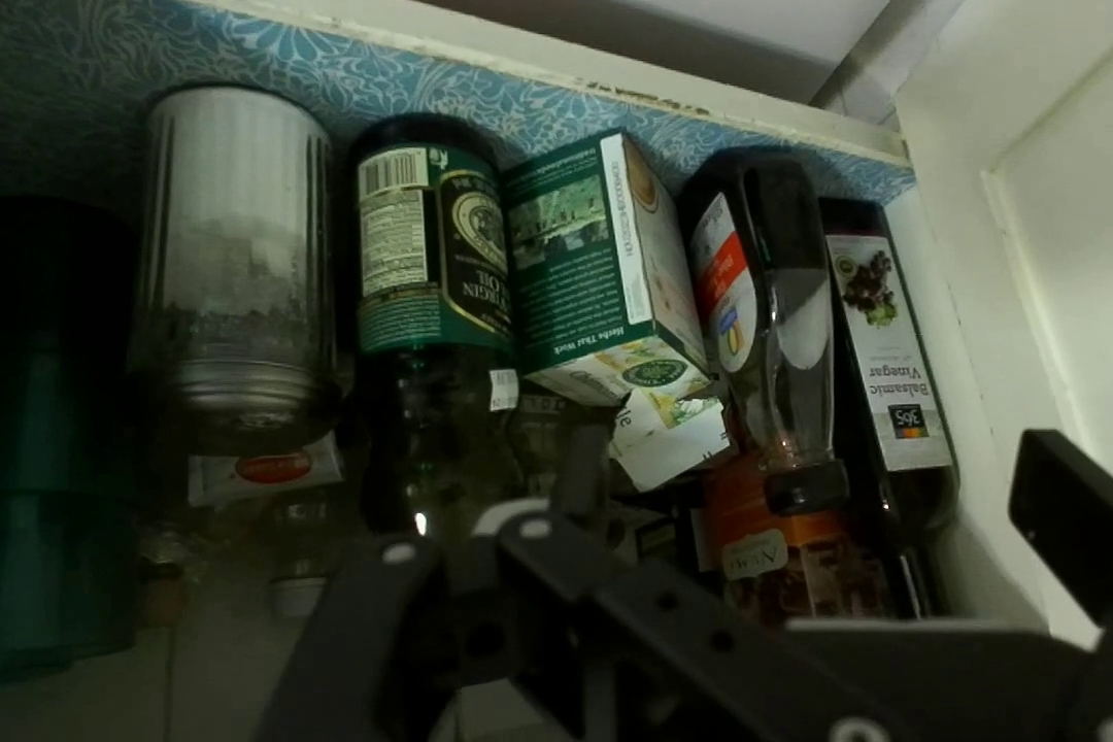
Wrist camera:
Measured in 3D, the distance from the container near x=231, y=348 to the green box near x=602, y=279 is one hundred forty-nine millimetres.
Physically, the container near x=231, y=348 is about one hundred forty-six millimetres in length.
